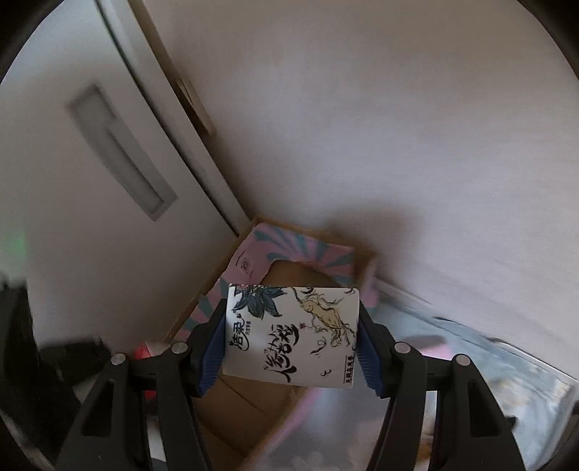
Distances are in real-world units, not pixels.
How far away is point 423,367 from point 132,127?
36.8cm

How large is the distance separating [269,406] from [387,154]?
13.28 inches

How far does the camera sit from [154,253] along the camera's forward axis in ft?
1.05

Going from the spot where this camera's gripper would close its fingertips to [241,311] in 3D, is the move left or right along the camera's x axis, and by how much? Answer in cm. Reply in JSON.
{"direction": "left", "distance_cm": 2.4}

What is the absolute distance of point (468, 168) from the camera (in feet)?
0.35

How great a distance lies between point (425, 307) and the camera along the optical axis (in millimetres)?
268

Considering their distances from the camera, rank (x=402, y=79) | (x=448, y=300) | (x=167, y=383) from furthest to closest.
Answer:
(x=448, y=300)
(x=402, y=79)
(x=167, y=383)

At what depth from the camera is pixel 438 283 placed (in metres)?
0.22

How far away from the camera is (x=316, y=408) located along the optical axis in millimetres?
252

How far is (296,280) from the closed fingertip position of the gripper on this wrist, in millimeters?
226

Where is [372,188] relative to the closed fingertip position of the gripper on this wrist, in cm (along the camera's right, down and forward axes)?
(7.2, -8.7, 5.5)

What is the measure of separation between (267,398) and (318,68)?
1.234ft

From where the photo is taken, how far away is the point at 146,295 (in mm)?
320

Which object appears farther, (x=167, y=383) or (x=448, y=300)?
(x=448, y=300)

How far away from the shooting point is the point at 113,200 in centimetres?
24.0

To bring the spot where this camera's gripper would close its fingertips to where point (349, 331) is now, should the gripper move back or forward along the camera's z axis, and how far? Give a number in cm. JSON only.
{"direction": "back", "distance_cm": 3.7}

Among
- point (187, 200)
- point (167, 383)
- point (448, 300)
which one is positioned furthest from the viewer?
point (187, 200)

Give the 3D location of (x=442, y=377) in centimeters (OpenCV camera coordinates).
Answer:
(5.7, 4.9, 5.7)

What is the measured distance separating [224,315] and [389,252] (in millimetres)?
202

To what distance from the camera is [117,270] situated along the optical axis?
10.54 inches

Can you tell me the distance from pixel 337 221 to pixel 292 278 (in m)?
0.14

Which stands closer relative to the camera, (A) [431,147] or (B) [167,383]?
(B) [167,383]

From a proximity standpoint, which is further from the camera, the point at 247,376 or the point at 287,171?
the point at 287,171

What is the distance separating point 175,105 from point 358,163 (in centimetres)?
22.7

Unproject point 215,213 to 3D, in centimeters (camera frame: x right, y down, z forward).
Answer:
(-12.9, -5.4, 36.9)

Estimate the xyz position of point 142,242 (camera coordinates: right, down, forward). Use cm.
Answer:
(-23.4, -0.4, 29.9)

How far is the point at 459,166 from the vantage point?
0.364ft
